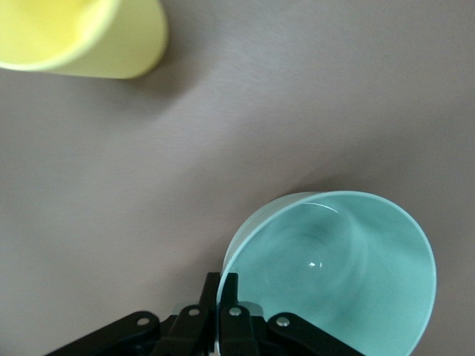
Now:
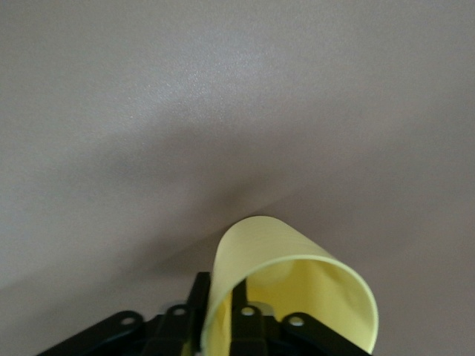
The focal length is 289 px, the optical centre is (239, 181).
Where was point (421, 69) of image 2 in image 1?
out of view
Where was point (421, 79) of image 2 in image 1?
out of view
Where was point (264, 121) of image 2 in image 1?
out of view
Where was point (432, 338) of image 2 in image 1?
[397, 124]
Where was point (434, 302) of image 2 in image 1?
[386, 68]
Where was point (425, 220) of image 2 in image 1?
out of view
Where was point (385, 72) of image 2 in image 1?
out of view
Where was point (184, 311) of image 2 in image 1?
on the gripper
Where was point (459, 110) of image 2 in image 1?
out of view
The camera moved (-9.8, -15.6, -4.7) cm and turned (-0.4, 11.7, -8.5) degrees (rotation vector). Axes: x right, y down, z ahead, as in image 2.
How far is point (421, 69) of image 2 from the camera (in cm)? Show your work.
Match in image 1: out of view, so can't triangulate
Depth ≈ 18.4 cm
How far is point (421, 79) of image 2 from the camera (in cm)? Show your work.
Match in image 1: out of view, so can't triangulate
Depth ≈ 18.6 cm
